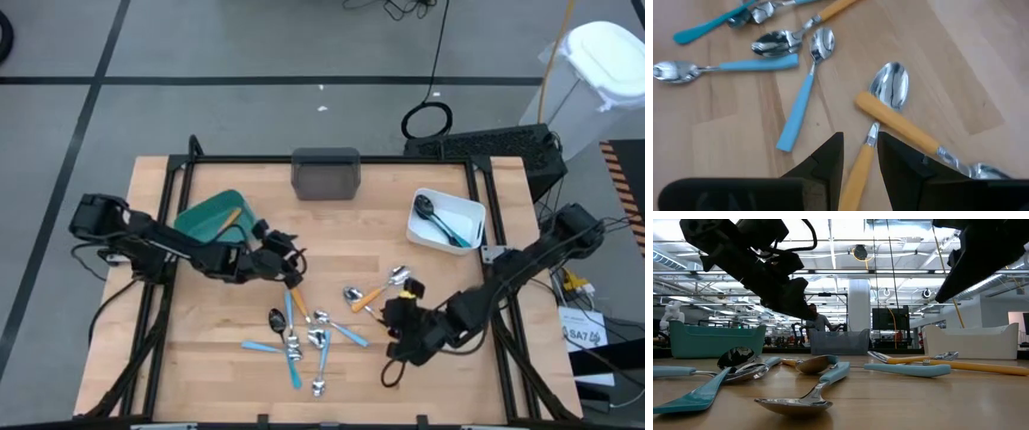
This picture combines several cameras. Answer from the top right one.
Checking: how far is point <677, 121> from my camera right now? Use a full sentence.
Answer:
The distance from the camera to point <677, 121> comes out to 7.7 inches.
The orange-handled spoon at <889, 88> is how far from the camera? Use a full sentence.
Answer:
The orange-handled spoon at <889, 88> lies at roughly 7.9 inches from the camera.
Give the depth of point <667, 150> relative to the camera. Tell me briefly.
Answer:
Along the camera's viewing axis, point <667, 150> is 7.3 inches out.
How far does point <953, 131> lie from the point of view of this shot? Use a full sentence.
Answer:
From where the picture was taken, point <953, 131> is about 8.0 inches away.
